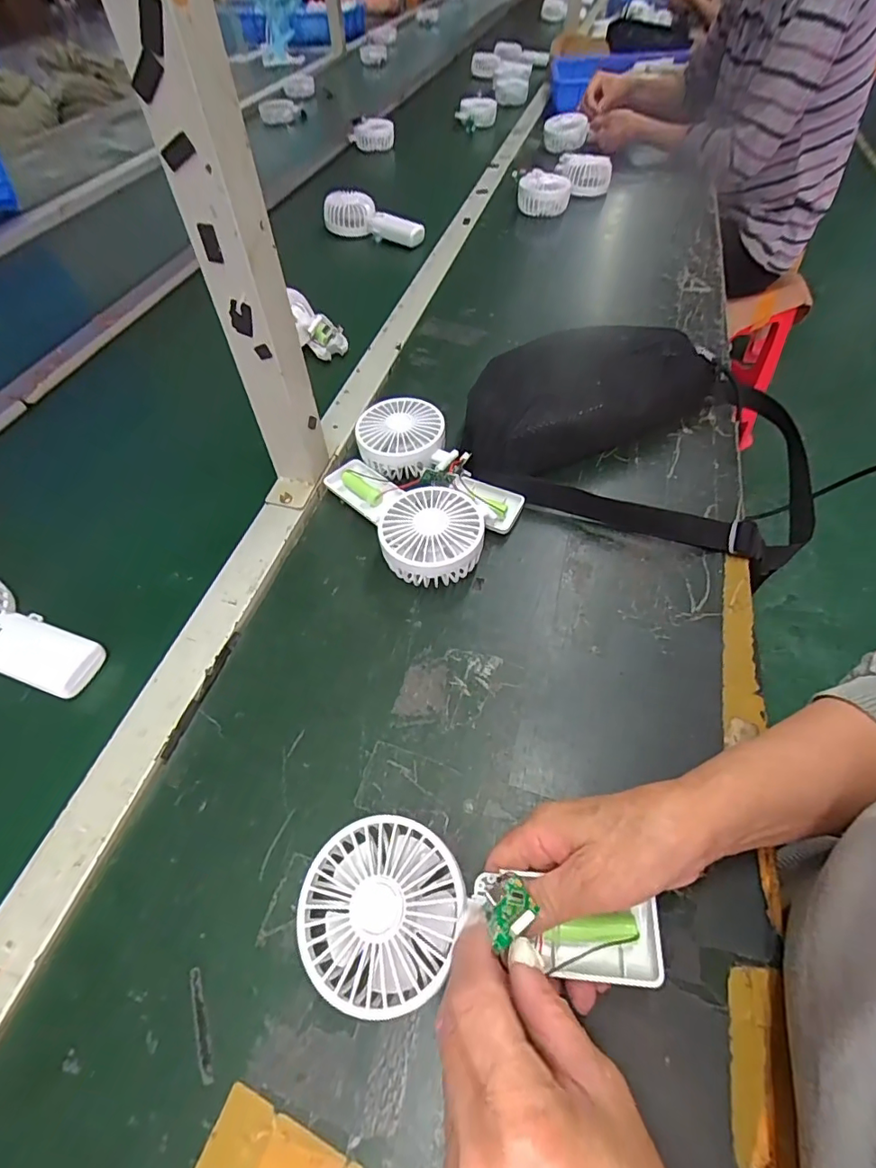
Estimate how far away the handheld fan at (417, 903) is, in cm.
25.7
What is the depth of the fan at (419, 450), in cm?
48.9
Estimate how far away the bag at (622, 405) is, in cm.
50.6
